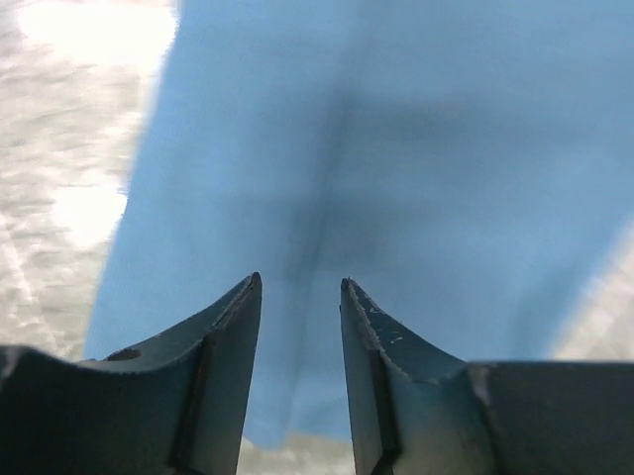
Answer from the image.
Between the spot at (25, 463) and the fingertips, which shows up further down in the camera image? the spot at (25, 463)
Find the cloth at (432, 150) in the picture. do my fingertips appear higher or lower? lower
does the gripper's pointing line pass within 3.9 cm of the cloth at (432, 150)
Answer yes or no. no
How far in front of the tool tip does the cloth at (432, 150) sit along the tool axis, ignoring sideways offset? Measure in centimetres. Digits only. 7.4
